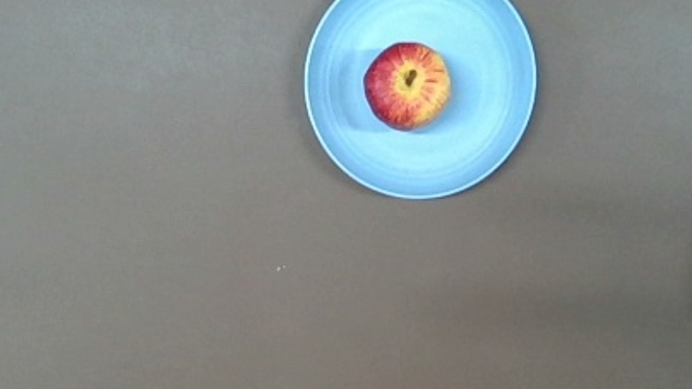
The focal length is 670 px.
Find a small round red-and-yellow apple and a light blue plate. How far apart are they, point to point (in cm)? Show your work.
Small round red-and-yellow apple: pixel (406, 81), depth: about 53.2 cm
Light blue plate: pixel (444, 7), depth: about 57.2 cm
Difference across the image: about 8.2 cm
Depth difference = 57.2 - 53.2 = 4.0 cm
Total distance = sqrt(difference across the image^2 + depth difference^2) = sqrt(8.2^2 + 4.0^2) = 9.1 cm
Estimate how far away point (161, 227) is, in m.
0.633
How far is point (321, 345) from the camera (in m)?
0.655
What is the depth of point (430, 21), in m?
0.577
